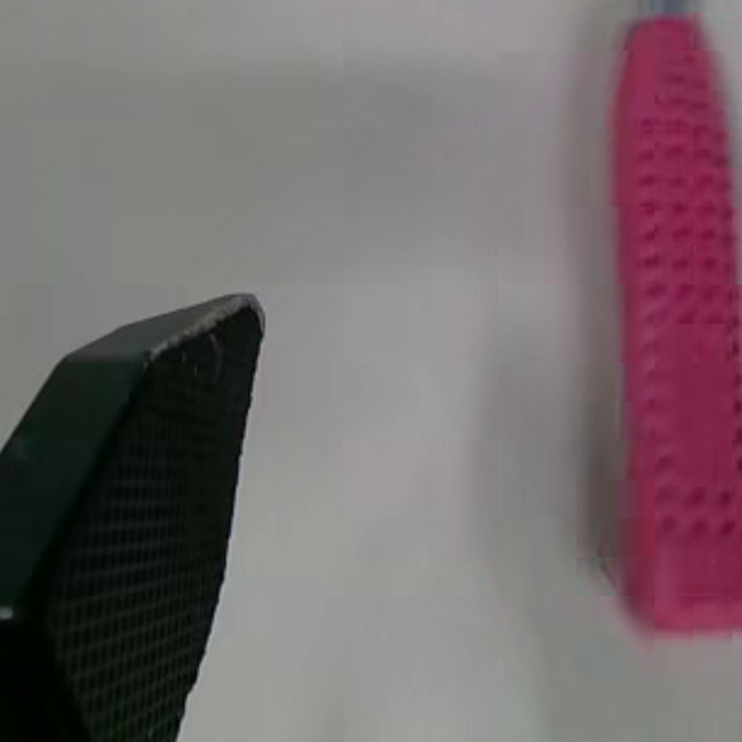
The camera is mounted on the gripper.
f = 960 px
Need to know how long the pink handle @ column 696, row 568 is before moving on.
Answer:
104 millimeters.
